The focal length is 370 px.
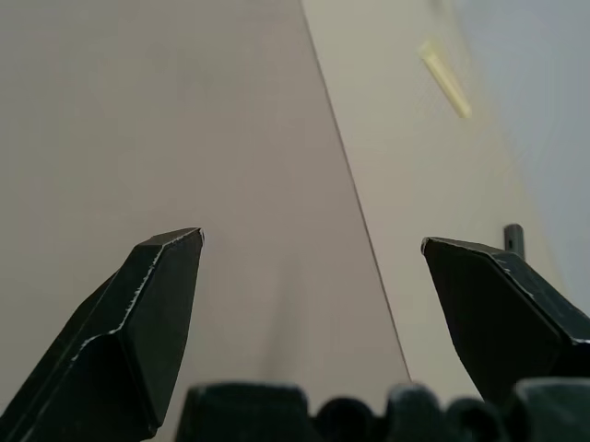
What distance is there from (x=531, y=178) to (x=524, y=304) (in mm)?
597

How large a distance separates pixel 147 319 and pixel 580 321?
0.236 ft

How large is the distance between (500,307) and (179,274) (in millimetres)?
65

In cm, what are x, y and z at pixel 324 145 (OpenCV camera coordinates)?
(2.7, -5.9, 28.7)

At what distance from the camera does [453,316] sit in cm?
8.4

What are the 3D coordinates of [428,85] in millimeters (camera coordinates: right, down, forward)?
(195, -189, 510)

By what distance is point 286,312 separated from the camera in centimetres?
20.3

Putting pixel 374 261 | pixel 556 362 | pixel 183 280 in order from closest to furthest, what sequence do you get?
pixel 556 362 < pixel 183 280 < pixel 374 261

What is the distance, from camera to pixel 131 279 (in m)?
0.07

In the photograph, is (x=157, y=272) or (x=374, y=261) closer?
(x=157, y=272)

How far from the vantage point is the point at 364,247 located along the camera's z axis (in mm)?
277

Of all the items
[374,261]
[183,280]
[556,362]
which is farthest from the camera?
[374,261]

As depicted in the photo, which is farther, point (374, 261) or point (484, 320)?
point (374, 261)

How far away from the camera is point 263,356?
0.18 m

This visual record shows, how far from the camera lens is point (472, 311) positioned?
0.08 m

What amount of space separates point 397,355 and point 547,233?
0.43 metres

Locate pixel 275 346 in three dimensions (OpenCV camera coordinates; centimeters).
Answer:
(-0.8, 6.8, 19.2)

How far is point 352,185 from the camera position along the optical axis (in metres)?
0.29

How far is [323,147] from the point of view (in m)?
0.28

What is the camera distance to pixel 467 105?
1.949 feet

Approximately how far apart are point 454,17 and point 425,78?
19.9 centimetres
